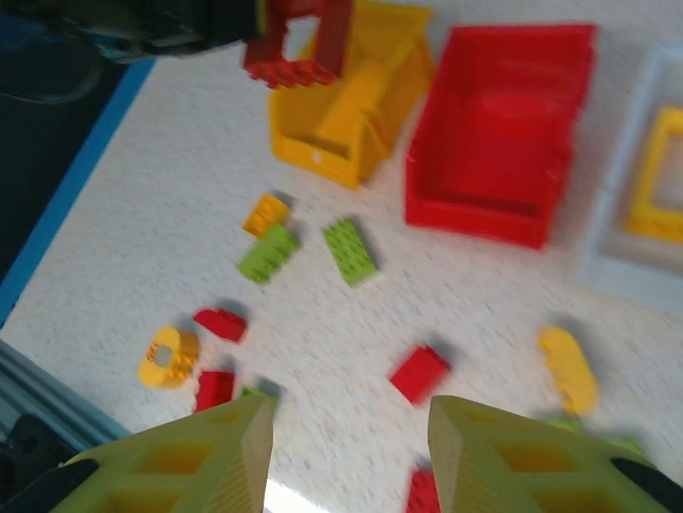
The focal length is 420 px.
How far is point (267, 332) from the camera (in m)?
0.426
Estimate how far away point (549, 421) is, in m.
0.313
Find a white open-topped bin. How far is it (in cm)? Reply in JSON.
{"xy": [636, 267], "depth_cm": 28.7}
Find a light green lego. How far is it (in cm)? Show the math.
Location: (354, 262)
Endpoints: (335, 259), (363, 244)
Size in pixels = sqrt((363 - 335)^2 + (259 - 244)^2) = 32 px
True size ≈ 3.1 cm
Distance = focal length * true size / size in pixels = 420 * 3.1 / 32 = 40.7 cm
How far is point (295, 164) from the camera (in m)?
0.447
